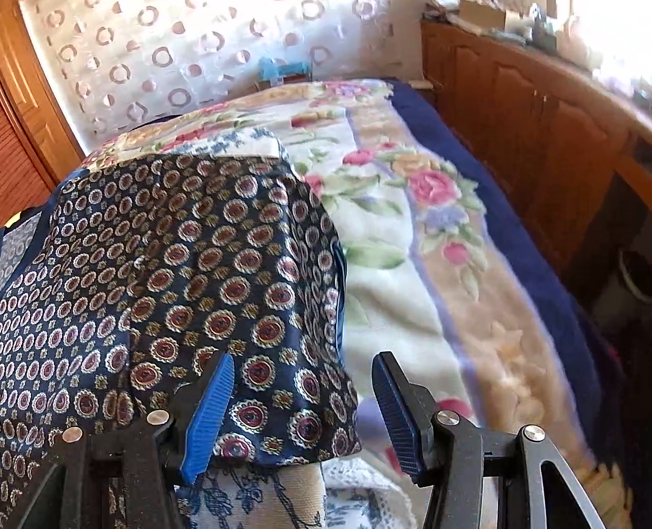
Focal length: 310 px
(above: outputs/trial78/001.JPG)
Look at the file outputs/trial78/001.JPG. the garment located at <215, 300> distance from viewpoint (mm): 166
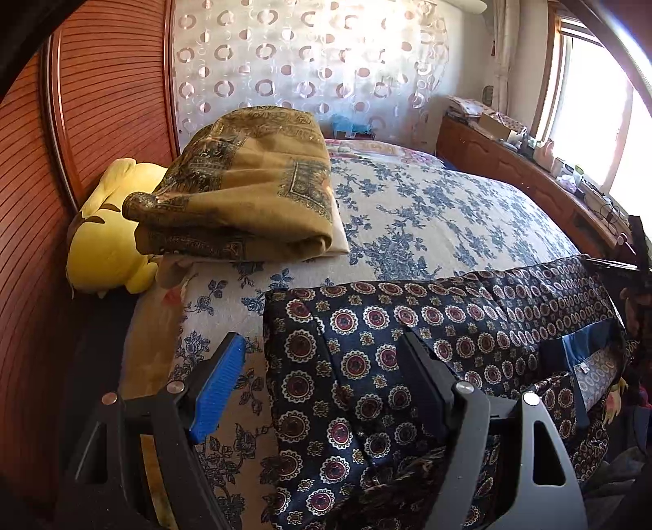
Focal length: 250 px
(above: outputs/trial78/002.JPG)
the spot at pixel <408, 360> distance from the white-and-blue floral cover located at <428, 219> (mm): 232
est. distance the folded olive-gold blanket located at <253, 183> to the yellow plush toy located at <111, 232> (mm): 412
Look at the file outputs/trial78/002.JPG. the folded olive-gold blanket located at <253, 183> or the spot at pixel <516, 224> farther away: spot at pixel <516, 224>
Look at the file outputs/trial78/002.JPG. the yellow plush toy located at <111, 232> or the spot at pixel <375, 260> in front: spot at pixel <375, 260>
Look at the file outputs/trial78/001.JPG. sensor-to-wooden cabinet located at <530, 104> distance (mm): 881
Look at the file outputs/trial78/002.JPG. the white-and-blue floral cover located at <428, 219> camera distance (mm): 283
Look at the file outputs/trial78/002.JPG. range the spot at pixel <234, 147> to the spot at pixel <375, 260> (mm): 183
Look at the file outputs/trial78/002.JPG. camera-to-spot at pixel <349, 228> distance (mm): 249
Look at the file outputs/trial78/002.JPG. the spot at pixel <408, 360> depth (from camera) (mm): 97
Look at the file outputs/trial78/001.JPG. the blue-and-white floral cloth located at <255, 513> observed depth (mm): 93
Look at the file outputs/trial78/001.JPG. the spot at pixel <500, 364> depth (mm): 379
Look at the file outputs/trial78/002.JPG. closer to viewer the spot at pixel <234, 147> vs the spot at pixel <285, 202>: spot at pixel <285, 202>
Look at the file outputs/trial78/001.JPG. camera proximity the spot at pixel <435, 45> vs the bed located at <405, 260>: bed located at <405, 260>
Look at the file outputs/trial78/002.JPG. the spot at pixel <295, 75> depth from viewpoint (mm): 1478
